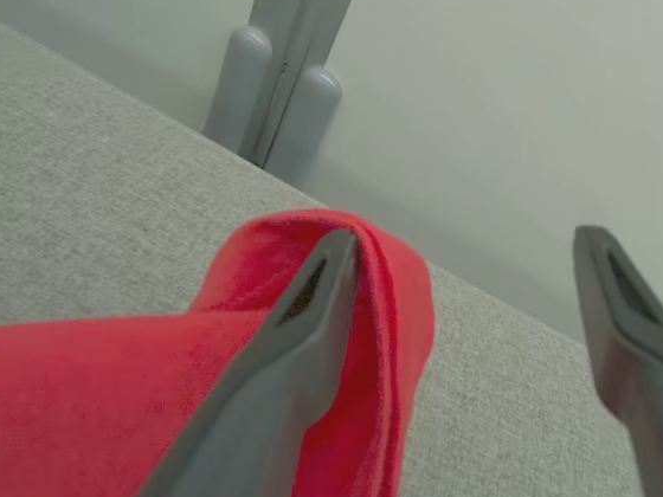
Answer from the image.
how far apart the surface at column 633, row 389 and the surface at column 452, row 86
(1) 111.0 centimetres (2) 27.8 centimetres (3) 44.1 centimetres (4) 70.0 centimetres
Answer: (3) 44.1 centimetres
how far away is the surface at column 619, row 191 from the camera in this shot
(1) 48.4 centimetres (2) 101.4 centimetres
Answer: (1) 48.4 centimetres
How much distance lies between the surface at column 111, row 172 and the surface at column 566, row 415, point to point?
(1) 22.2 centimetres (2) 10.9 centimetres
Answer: (1) 22.2 centimetres
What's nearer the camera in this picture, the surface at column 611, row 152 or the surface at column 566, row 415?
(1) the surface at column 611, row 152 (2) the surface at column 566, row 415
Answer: (2) the surface at column 566, row 415
